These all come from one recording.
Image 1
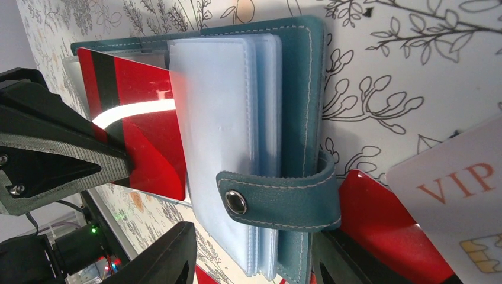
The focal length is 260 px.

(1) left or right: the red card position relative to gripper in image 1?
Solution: left
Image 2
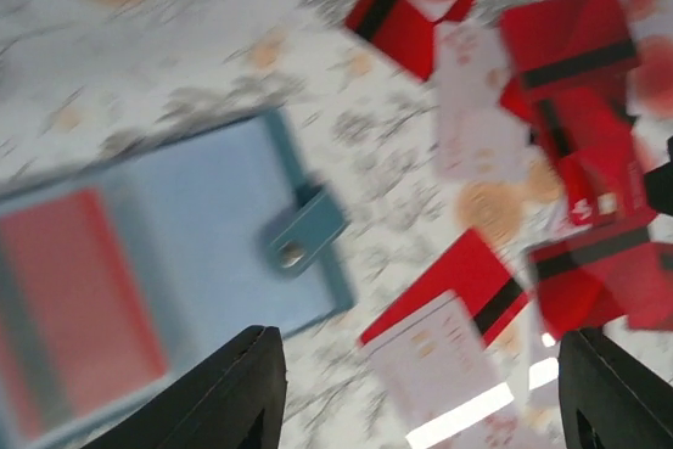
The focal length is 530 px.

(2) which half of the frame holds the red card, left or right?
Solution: right
